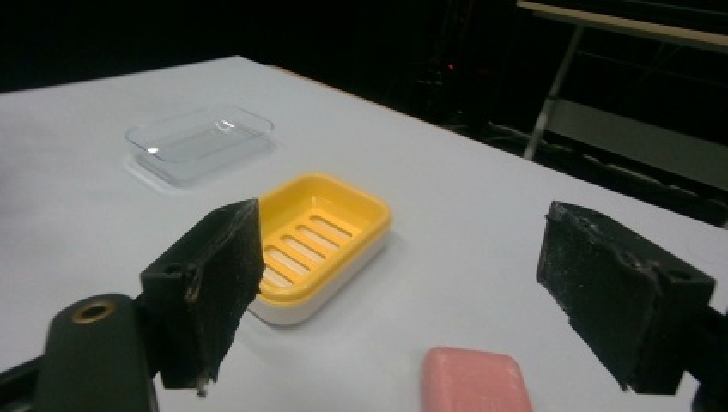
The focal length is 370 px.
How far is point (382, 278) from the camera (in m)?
0.287
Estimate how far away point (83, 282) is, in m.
0.252
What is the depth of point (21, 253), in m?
0.267
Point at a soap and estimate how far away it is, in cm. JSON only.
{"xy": [476, 383], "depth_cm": 19.6}
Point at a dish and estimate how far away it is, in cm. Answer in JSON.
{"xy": [313, 241], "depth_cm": 29.7}
